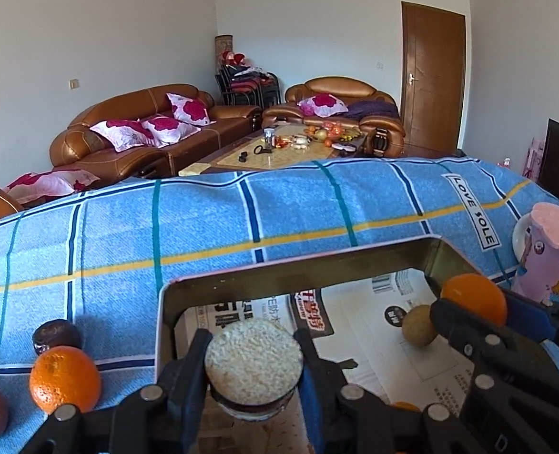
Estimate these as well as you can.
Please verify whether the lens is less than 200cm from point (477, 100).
Nope
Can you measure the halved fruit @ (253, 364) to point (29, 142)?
The distance from the halved fruit @ (253, 364) to point (29, 142) is 253.0cm.
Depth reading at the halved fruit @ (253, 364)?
The halved fruit @ (253, 364) lies at roughly 8.8cm from the camera.
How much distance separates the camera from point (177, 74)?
Point (177, 74) sits 306.4cm from the camera.
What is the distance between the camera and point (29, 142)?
The z-distance from the camera to point (29, 142) is 157.6cm.
